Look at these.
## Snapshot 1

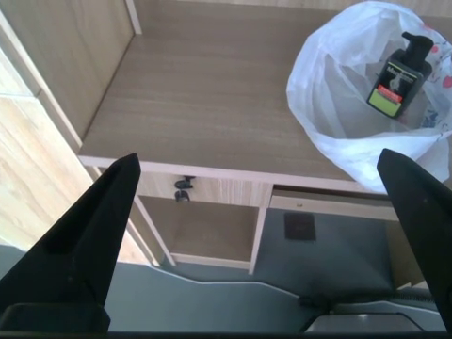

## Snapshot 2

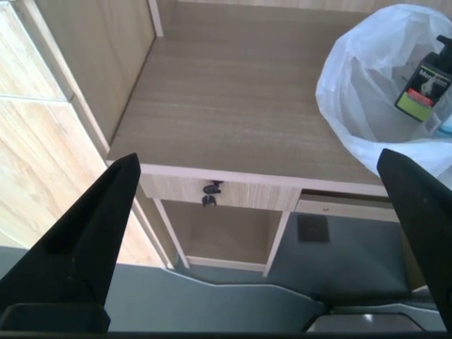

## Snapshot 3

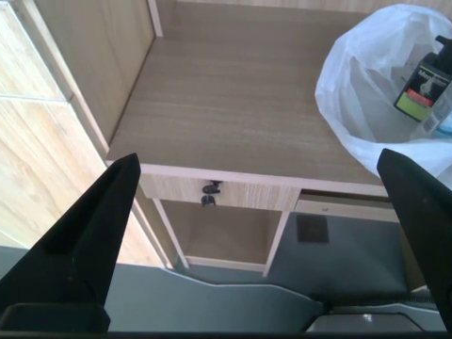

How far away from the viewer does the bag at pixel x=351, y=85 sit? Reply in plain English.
Close to 21.4 inches.
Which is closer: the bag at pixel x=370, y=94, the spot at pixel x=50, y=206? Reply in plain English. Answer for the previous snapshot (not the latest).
The bag at pixel x=370, y=94 sits closer.
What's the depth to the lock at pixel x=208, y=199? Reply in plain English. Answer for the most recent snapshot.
I'd say 20.2 inches.
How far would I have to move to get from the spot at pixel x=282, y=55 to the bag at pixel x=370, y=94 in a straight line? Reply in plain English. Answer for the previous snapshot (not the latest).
About 7.2 inches apart.
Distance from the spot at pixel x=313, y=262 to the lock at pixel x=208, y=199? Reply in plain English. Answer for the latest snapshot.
Roughly 28.1 inches.
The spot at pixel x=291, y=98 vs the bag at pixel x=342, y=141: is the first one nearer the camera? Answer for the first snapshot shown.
Nope.
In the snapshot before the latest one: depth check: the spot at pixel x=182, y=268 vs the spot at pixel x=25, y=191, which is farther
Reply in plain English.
The spot at pixel x=182, y=268 is the more distant one.
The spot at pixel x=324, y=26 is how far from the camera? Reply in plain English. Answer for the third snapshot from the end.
Maybe 20.0 inches.
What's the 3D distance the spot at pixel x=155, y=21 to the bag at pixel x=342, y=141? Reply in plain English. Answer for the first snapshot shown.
Somewhere around 19.4 inches.
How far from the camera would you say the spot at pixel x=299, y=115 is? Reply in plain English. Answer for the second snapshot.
Looks like 20.4 inches.
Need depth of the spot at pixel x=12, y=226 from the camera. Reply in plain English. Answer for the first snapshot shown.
33.9 inches or so.
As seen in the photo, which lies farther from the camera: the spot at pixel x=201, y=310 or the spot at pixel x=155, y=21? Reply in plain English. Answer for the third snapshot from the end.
The spot at pixel x=201, y=310 is the farther one.
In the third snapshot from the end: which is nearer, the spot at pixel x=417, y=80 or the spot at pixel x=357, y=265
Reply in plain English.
Going with the spot at pixel x=417, y=80.
